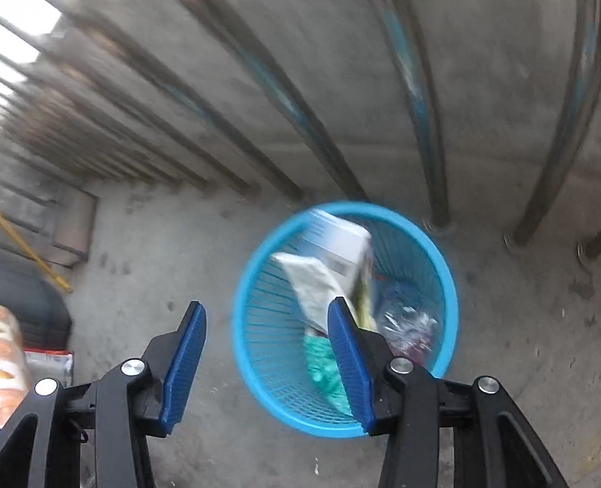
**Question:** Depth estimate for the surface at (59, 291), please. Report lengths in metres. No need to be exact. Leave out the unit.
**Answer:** 1.11

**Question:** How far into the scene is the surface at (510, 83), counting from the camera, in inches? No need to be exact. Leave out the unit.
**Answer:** 12

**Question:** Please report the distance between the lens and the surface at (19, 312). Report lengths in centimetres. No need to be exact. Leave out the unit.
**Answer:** 76

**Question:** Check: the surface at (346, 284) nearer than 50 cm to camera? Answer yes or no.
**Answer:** Yes

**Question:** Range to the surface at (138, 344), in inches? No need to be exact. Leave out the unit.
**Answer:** 29

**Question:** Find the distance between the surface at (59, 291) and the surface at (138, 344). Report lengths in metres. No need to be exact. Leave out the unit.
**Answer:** 0.76

